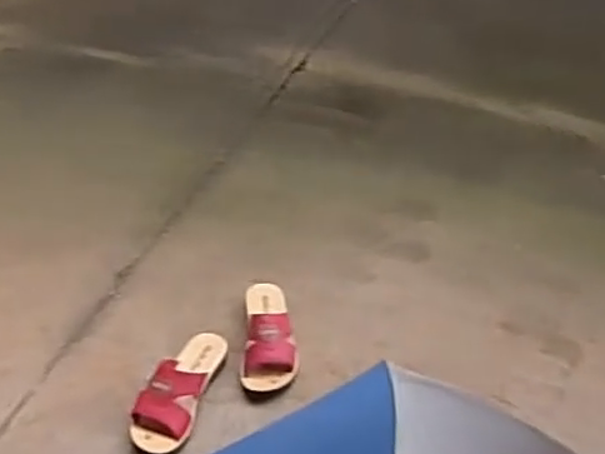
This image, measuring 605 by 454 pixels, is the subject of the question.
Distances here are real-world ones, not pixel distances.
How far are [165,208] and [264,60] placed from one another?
2.803ft

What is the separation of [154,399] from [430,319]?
52.3 cm

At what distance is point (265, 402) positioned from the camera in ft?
3.92

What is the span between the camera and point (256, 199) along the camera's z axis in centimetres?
163.5

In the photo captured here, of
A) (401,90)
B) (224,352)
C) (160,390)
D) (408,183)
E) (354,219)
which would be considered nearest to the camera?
(160,390)

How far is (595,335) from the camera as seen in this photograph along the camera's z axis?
1390mm

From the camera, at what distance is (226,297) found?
1387 mm

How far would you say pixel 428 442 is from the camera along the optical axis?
1.11 meters

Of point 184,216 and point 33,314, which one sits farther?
point 184,216

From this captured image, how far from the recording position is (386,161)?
181.3 centimetres

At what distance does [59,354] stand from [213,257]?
0.36 meters

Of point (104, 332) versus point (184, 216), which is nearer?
point (104, 332)

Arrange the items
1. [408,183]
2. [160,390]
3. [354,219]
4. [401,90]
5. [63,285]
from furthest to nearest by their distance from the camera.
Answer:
[401,90] → [408,183] → [354,219] → [63,285] → [160,390]

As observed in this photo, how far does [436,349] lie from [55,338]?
635 mm

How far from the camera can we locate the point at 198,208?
1.62 metres

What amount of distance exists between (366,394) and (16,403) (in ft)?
1.72

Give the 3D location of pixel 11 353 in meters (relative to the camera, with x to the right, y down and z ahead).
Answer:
(-0.462, 0.202, 1.243)

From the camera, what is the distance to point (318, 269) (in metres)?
1.49

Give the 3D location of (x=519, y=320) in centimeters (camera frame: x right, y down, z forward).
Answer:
(37.7, 16.4, 136.4)

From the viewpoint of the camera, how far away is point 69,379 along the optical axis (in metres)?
1.21

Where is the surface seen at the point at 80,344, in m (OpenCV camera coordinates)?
(-0.361, 0.192, 1.275)

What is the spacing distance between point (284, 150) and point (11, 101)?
2.235 feet

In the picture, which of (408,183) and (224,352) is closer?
(224,352)
